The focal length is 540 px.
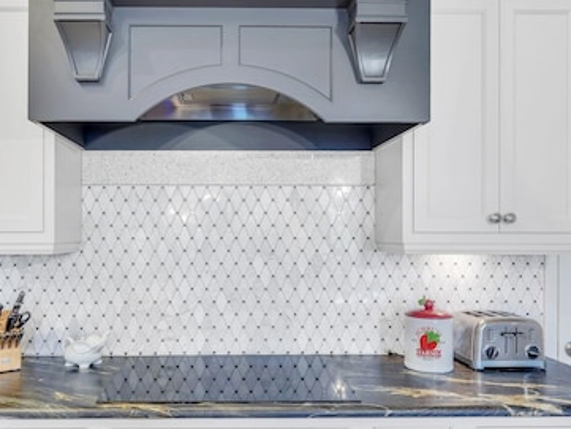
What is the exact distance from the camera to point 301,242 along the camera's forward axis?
219cm

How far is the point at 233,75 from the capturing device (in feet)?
5.31

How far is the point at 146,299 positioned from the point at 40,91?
911 millimetres

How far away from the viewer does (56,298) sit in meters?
2.07

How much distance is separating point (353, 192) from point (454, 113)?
489 millimetres

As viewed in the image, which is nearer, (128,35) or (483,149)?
(128,35)

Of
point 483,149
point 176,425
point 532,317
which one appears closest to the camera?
point 176,425

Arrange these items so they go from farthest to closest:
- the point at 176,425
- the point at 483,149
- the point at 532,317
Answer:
the point at 532,317 → the point at 483,149 → the point at 176,425

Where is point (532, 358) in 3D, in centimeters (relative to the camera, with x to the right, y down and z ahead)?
(87, 52, 199)

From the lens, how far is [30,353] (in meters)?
2.04

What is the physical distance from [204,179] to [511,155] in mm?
1116

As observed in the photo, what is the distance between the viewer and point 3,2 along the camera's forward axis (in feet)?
5.77

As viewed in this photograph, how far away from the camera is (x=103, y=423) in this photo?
147 cm

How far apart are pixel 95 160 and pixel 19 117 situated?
374 mm

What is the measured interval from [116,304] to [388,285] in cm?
110

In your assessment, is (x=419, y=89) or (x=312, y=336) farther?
(x=312, y=336)

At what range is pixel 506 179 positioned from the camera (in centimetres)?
195

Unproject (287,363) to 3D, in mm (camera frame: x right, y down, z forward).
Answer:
(2, 569, 2043)

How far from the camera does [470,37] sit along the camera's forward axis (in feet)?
6.37

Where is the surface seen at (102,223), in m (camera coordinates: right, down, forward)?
(-0.74, 0.04, 2.10)

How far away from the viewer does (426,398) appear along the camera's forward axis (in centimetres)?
165

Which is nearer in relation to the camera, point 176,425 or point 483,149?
point 176,425

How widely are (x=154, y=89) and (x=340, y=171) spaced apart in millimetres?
892
